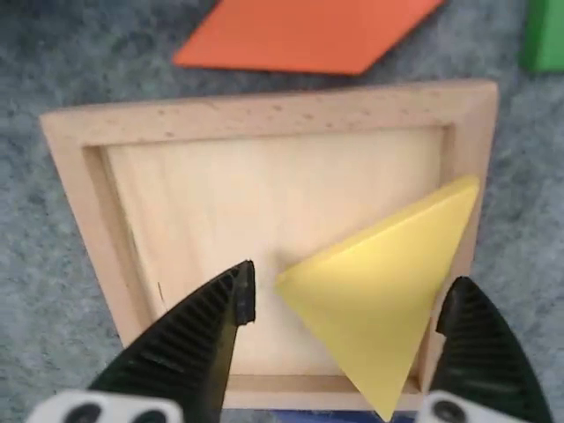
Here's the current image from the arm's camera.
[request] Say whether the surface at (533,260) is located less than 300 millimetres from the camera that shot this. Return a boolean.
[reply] true
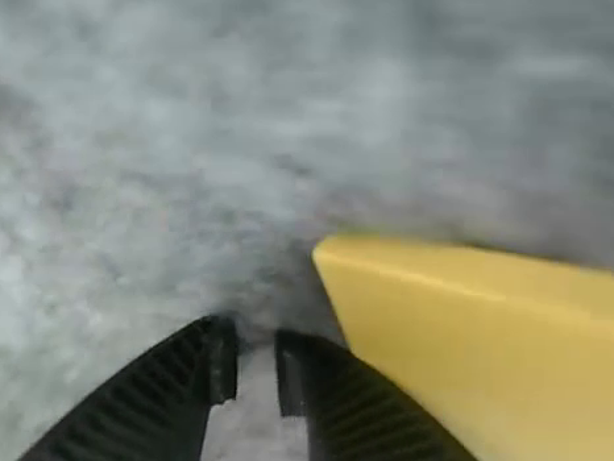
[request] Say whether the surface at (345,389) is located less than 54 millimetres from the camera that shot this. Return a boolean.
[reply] false
